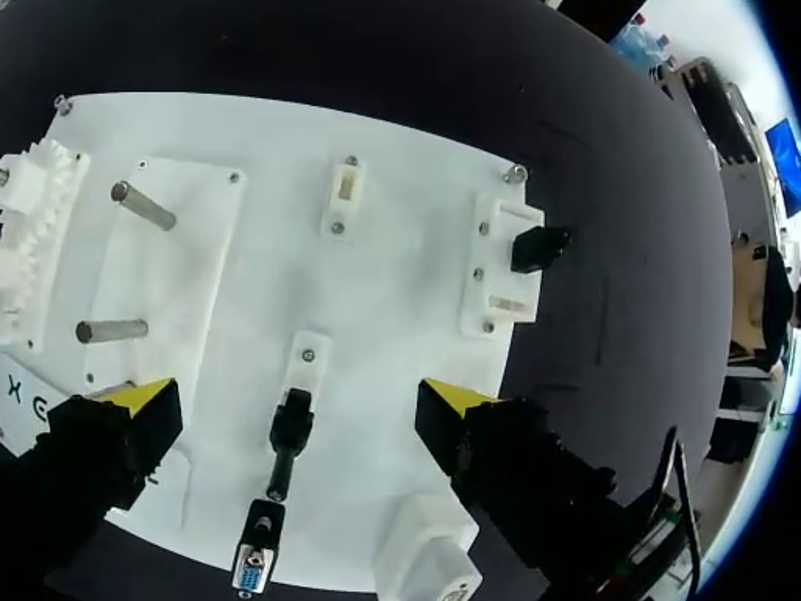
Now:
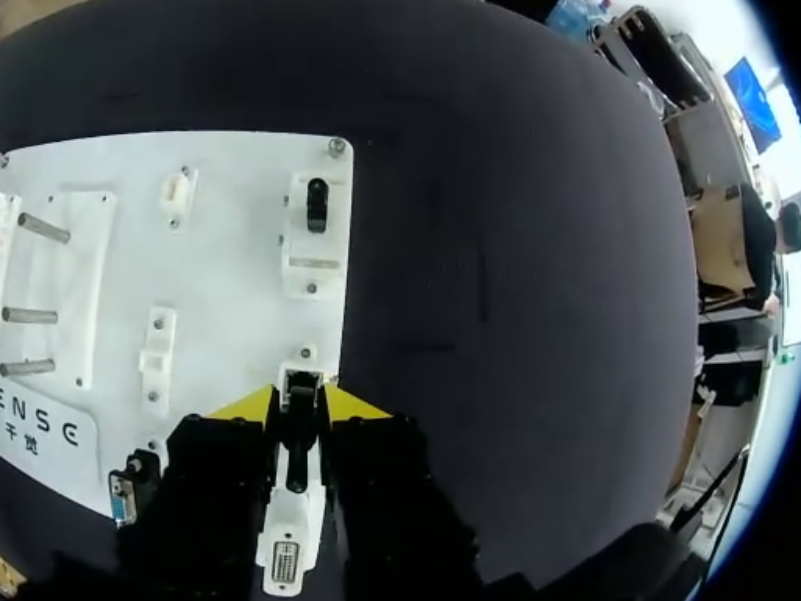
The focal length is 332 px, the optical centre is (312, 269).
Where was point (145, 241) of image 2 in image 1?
[292, 243]
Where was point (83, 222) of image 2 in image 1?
[197, 205]
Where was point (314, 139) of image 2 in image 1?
[489, 158]
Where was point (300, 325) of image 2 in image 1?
[472, 364]
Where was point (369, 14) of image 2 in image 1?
[513, 29]
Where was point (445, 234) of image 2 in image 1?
[584, 279]
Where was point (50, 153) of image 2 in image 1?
[139, 106]
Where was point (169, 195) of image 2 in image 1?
[343, 192]
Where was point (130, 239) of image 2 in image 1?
[268, 238]
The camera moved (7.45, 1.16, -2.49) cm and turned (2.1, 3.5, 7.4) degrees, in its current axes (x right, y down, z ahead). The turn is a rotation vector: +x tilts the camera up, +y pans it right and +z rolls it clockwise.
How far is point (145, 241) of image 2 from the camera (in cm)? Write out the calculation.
Same point in image 1: (292, 243)
Lens distortion: too large to triangulate
Depth ≈ 16.8 cm
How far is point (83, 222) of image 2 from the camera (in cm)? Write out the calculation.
Same point in image 1: (197, 205)
Lens distortion: too large to triangulate
Depth ≈ 16.4 cm
